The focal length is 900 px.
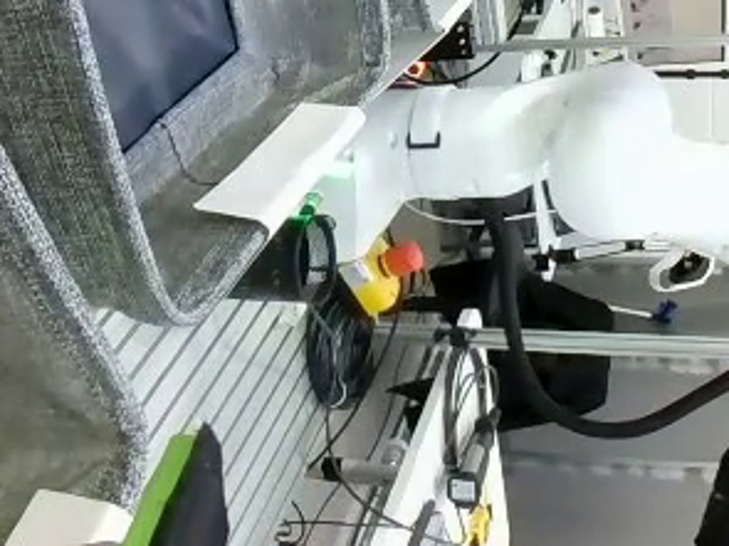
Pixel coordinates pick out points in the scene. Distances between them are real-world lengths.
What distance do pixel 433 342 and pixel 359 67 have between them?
2.377 feet

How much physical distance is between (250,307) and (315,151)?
44.7 centimetres

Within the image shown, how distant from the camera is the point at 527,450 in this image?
342.7cm

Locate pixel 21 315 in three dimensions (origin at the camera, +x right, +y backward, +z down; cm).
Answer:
(-11.2, -27.9, 1.4)

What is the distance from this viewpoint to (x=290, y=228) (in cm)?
82.1

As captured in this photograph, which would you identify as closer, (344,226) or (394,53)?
(394,53)

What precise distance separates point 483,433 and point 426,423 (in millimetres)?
202

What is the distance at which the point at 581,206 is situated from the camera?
78.8 centimetres

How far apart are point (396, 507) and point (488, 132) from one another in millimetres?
457

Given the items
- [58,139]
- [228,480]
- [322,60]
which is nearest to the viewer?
[58,139]

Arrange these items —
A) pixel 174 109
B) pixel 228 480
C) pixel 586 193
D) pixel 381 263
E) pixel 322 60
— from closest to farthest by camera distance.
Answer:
pixel 174 109
pixel 322 60
pixel 586 193
pixel 228 480
pixel 381 263

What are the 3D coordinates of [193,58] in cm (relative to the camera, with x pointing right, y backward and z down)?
(-10.1, -51.0, -12.5)

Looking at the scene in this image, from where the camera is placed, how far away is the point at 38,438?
31.3 centimetres

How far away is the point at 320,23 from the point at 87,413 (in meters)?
0.34

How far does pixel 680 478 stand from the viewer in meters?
3.17

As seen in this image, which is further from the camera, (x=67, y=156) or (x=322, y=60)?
(x=322, y=60)

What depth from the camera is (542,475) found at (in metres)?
3.32

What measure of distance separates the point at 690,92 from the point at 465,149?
2.99 metres

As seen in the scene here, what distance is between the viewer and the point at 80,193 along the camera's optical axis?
0.32 meters

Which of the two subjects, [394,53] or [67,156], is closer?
[67,156]

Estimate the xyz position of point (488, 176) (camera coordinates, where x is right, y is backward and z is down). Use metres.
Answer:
(0.117, -0.846, -0.092)

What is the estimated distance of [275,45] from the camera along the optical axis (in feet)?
1.85

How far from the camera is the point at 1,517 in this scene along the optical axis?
0.971 feet
